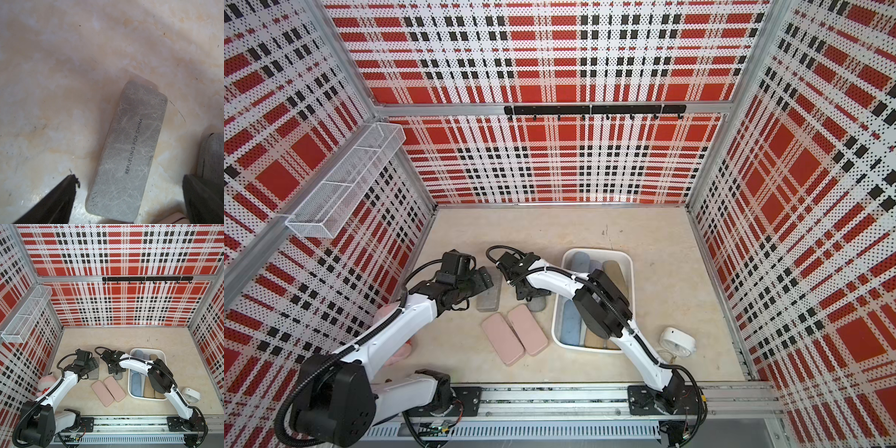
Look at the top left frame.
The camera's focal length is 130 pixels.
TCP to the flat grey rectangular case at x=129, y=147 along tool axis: 0.058 meters
